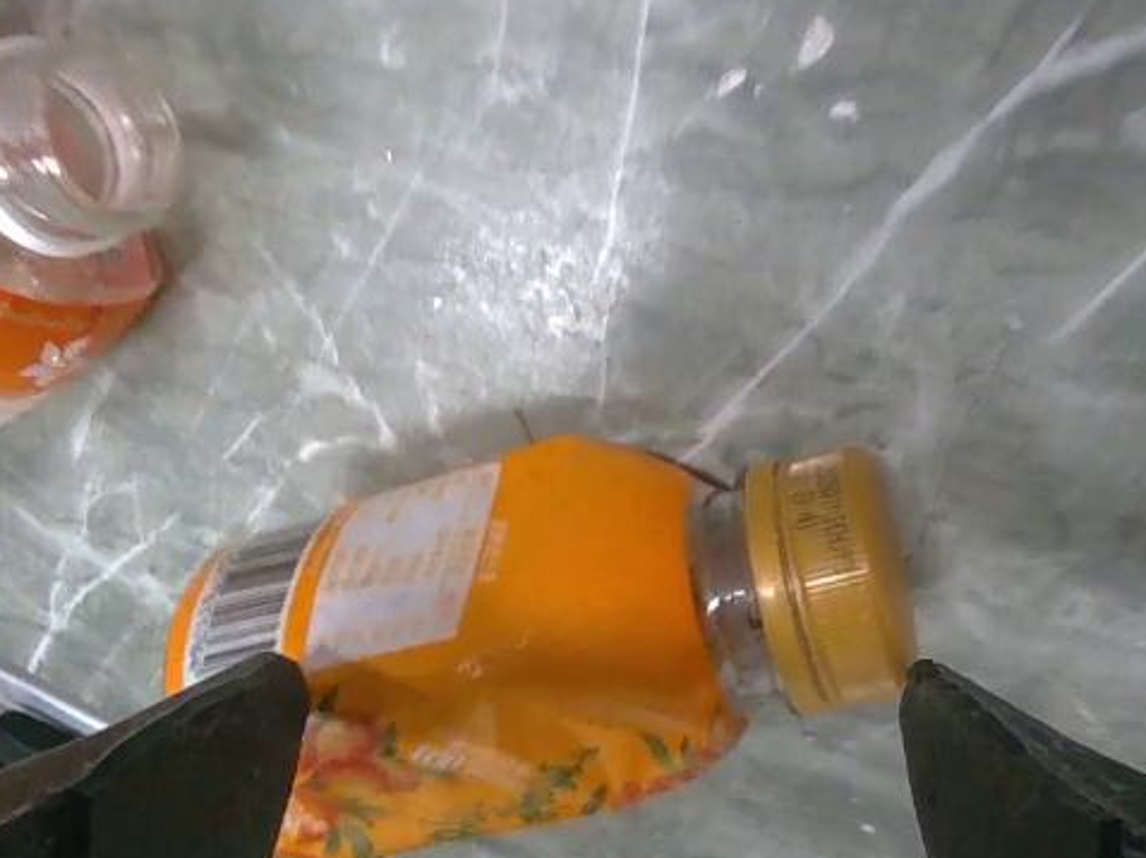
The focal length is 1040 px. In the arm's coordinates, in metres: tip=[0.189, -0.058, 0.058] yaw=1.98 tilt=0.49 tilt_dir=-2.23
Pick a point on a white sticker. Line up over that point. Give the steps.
White sticker: at (408, 542)
Spot straight below the gripper: (603, 671)
Offset right in the picture ~ -0.034 m
Offset up in the picture ~ 0.012 m
Picture right, in the arm's axes = (cos(yaw), sin(yaw)) = (cos(1.98), sin(1.98)) = (-0.398, 0.917)
Picture up, in the arm's axes = (-sin(yaw), cos(yaw)) = (-0.917, -0.398)
Move = offset right * picture right + offset up * picture up = -0.034 * (-0.398, 0.917) + 0.012 * (-0.917, -0.398) = (0.003, -0.036) m
Target = tip + move = (0.189, -0.058) + (0.003, -0.036) = (0.192, -0.094) m
Length of the move = sqrt(0.003**2 + (-0.036)**2) = 0.036 m
Lined up before the move (within 0.02 m)? 0.036 >= 0.02, so no
